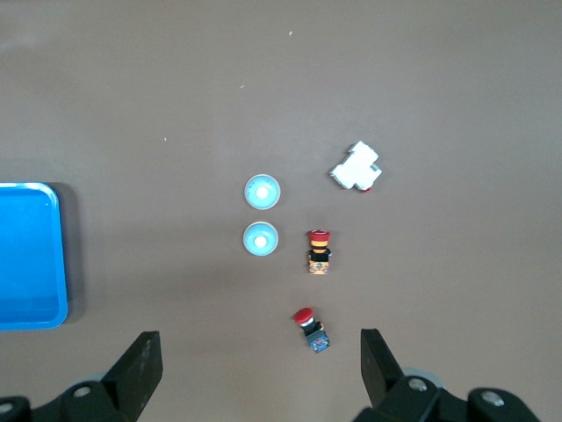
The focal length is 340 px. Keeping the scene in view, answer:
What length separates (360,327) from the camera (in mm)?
653

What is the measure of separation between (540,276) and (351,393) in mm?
431

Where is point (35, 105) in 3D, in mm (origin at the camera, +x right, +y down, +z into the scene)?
(-439, -188, 596)

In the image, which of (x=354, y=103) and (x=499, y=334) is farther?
(x=499, y=334)

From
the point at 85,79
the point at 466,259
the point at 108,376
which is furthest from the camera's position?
the point at 466,259

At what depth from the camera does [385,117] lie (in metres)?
0.613

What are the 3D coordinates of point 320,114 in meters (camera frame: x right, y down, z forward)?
(0.066, -0.175, 0.610)

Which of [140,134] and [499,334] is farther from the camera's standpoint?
[499,334]

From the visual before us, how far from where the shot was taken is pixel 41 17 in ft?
1.908

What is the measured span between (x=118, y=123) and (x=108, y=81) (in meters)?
0.075

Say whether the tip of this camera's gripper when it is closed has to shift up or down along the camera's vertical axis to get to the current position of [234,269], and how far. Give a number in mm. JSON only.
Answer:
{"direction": "down", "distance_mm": 47}

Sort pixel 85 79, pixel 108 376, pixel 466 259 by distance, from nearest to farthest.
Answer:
pixel 108 376 < pixel 85 79 < pixel 466 259

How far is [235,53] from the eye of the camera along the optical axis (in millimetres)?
595

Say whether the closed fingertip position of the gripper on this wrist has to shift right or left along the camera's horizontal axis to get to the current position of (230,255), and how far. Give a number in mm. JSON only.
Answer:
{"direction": "left", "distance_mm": 87}

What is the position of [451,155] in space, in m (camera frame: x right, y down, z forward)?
(0.311, -0.105, 0.623)

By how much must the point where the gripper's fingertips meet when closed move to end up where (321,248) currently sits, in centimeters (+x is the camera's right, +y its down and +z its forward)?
(8.0, 0.4, 44.4)

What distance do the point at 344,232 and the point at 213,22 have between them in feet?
1.443

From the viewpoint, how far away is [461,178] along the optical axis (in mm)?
628

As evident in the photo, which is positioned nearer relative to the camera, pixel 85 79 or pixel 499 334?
pixel 85 79

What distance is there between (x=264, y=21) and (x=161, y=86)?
0.215m

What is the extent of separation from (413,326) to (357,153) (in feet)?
1.156

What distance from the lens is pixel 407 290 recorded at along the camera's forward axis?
0.647 m

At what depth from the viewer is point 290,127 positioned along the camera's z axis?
611 mm

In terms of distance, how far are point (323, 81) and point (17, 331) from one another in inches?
29.01

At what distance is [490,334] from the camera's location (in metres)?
0.660

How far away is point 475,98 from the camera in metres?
0.613

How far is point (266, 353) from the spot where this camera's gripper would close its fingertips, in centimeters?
53.4
